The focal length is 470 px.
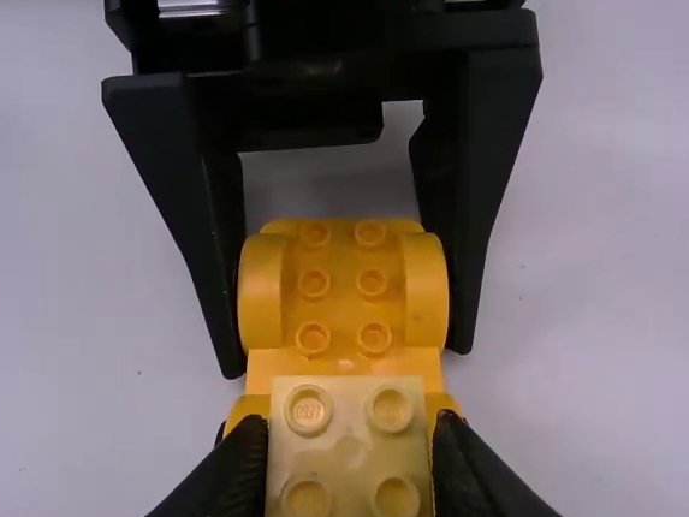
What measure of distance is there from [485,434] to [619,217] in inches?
3.72

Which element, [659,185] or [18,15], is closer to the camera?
[659,185]

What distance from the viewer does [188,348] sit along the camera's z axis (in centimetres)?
14.6

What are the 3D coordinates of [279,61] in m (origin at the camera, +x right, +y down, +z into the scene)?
(-0.015, -0.046, 0.110)

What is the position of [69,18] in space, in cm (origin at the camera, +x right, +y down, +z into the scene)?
(-13.1, -11.4, 22.5)

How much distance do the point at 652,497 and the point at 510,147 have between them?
102 mm

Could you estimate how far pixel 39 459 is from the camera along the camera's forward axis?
0.131 meters

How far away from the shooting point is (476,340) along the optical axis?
0.146m

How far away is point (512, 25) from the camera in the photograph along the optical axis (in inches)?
4.38

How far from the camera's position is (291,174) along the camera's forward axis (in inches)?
7.02

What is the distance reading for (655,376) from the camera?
0.140 meters

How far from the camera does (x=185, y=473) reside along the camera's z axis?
129 mm

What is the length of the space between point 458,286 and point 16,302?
142 millimetres

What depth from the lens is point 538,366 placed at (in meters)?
0.142

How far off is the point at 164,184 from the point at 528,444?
0.392 ft

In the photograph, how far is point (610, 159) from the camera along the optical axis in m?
0.180

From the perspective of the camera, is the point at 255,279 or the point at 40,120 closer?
the point at 255,279

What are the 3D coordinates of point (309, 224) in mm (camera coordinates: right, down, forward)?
(-10, -10, 137)

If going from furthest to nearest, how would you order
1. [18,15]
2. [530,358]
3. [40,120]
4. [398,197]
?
[18,15] → [40,120] → [398,197] → [530,358]

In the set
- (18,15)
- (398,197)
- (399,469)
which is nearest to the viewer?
(399,469)

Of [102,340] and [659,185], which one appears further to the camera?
[659,185]

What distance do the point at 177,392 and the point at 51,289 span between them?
0.193 feet

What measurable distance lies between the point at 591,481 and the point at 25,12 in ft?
0.991
